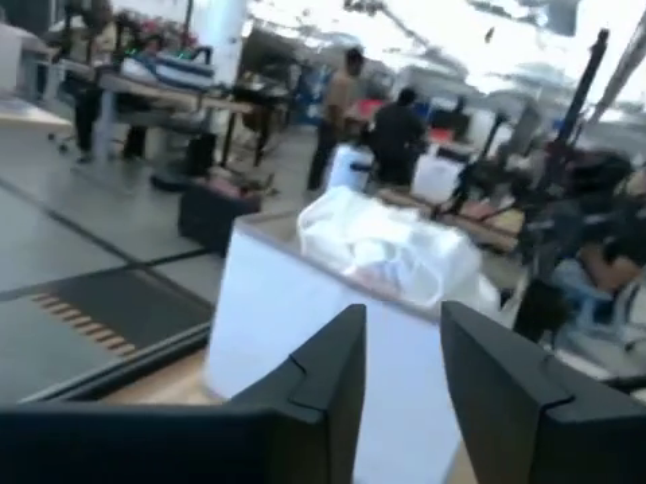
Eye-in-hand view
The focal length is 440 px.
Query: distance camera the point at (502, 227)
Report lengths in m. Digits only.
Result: 1.95
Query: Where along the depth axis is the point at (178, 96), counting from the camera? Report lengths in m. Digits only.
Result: 3.30
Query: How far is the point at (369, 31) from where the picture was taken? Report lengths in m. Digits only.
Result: 4.43
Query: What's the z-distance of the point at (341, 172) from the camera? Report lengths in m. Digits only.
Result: 2.20
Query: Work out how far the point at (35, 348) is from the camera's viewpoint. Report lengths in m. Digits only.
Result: 1.70
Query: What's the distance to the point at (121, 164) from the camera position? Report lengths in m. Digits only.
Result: 4.23
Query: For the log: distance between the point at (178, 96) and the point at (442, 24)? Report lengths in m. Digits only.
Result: 2.63
